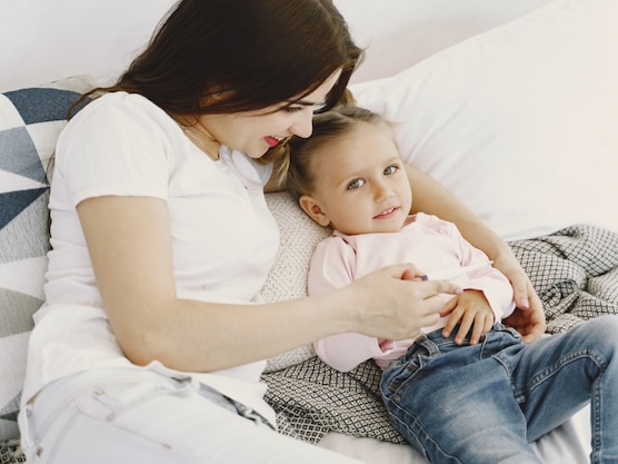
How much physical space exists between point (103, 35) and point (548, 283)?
1.00 meters

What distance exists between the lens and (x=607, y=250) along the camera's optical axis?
5.35ft

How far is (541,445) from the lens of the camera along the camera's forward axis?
51.2 inches

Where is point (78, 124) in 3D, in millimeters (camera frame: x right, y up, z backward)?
(-319, 149, -1112)

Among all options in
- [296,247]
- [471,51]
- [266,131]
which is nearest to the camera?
[266,131]

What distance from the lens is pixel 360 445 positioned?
128cm

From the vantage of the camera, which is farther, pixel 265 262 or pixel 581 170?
pixel 581 170

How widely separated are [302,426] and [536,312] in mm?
466

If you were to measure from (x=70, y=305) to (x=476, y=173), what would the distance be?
3.05ft

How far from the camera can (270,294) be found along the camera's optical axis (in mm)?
1393

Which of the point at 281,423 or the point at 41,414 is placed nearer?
the point at 41,414

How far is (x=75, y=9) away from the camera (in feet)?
5.08

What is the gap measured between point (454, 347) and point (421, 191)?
39 centimetres

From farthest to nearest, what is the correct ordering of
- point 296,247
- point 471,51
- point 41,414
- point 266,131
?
point 471,51 → point 296,247 → point 266,131 → point 41,414

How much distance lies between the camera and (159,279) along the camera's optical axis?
1.04 meters

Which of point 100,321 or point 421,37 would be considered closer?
point 100,321

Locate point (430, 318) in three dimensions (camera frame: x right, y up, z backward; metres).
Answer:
(0.18, -0.13, -1.20)

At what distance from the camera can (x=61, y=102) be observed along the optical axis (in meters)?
1.36

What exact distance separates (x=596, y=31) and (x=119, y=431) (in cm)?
147

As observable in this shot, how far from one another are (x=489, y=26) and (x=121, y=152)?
4.74 feet

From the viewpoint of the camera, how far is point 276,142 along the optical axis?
1298 millimetres

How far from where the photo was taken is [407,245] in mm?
1437

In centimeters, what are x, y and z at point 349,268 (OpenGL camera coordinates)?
(7, -6, -142)
